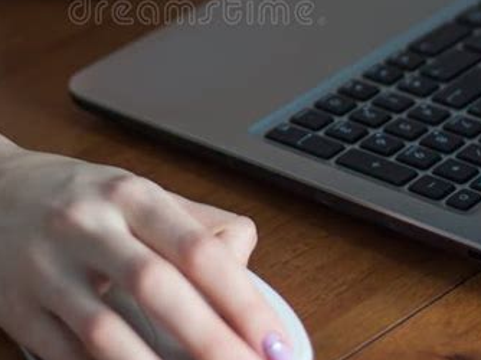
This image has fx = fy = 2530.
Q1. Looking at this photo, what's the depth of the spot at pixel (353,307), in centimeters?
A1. Its depth is about 93.2 cm.

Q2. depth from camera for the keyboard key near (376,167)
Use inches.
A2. Somewhere near 38.4 in.

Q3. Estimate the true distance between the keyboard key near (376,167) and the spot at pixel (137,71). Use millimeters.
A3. Close to 142 mm.

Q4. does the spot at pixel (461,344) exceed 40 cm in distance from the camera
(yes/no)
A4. Yes

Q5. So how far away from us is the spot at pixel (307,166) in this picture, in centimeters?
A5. Close to 98.6 cm.

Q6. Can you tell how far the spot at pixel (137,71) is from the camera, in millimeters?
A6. 1076 mm, roughly.

